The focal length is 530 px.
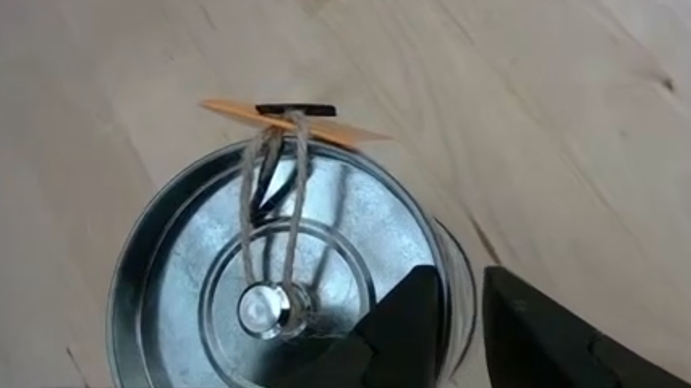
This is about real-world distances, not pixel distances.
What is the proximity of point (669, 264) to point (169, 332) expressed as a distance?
0.523ft

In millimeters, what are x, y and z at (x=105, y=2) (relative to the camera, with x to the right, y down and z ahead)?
(-111, -89, 258)

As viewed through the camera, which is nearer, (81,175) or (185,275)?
(185,275)

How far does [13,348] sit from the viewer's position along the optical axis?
0.772 feet

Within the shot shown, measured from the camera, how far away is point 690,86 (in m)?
0.18

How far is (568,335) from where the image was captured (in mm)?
70

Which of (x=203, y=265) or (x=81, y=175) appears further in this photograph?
(x=81, y=175)

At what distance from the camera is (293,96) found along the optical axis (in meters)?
0.22

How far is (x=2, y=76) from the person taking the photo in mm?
267

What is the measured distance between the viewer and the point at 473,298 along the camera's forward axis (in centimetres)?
18.4

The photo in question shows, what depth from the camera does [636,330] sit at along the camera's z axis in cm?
16.7

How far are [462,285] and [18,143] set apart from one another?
210 mm

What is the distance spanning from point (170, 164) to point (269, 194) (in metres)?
0.11

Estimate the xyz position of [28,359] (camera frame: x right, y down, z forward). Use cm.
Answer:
(-13.1, 6.9, 23.2)

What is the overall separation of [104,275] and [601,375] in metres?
0.21

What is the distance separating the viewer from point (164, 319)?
14.3cm

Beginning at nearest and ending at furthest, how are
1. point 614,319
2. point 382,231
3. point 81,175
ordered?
point 382,231, point 614,319, point 81,175
